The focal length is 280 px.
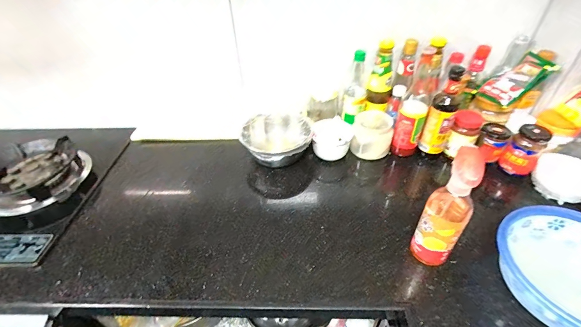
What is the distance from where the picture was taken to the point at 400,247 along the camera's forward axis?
1.928ft

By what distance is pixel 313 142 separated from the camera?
75.4 centimetres

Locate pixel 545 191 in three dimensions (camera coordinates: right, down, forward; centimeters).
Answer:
(58.9, 6.4, 65.8)

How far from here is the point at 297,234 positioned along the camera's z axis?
61.2 cm

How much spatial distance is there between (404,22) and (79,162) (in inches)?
38.28

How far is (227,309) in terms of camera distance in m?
0.508

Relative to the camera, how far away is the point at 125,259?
1.932ft

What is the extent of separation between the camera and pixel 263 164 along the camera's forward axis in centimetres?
80.9

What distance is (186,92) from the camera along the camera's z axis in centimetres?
125.2

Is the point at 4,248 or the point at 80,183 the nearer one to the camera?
the point at 4,248

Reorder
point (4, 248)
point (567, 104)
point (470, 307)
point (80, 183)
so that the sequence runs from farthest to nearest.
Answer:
point (80, 183) → point (567, 104) → point (4, 248) → point (470, 307)

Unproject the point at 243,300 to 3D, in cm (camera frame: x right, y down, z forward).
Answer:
(-8.5, 24.7, 51.6)

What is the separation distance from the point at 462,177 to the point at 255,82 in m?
0.754

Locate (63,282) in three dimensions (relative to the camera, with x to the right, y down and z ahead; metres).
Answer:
(-0.442, 0.231, 0.554)

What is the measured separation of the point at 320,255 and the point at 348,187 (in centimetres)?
35.5

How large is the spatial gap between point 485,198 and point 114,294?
2.985 ft

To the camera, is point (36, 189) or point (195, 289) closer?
point (195, 289)

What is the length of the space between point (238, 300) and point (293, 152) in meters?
0.359

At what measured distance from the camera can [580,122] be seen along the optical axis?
2.082ft

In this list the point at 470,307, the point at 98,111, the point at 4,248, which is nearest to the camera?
the point at 470,307

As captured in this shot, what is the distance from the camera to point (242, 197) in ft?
2.337

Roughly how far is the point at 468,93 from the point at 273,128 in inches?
20.88
